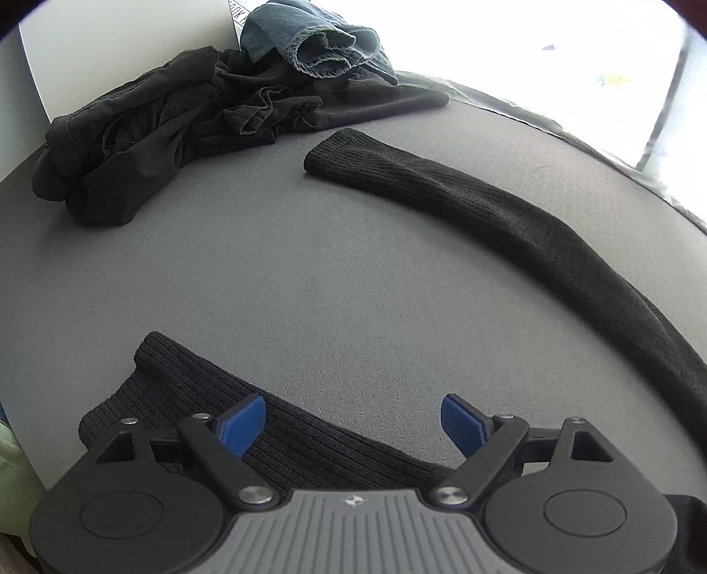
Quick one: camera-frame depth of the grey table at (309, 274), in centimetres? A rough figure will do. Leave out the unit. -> 24
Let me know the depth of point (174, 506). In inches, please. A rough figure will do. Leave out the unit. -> 2
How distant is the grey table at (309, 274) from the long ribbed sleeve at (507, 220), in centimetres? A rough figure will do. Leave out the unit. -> 17
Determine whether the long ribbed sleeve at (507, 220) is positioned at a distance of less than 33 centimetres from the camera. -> yes
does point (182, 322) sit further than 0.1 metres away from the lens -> yes
